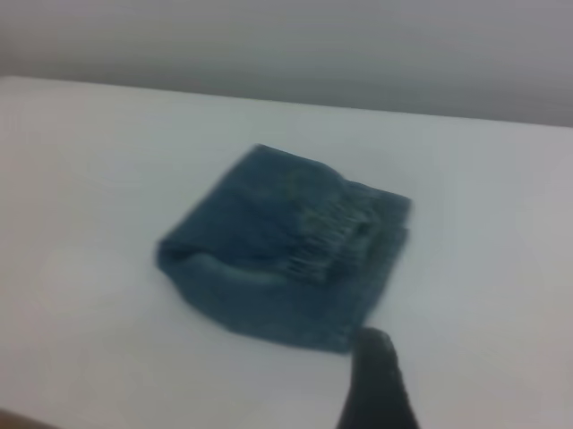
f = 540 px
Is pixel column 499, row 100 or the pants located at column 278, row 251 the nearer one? pants located at column 278, row 251
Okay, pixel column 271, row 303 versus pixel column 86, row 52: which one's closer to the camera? pixel column 271, row 303
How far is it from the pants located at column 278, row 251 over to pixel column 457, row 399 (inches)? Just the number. 9.3
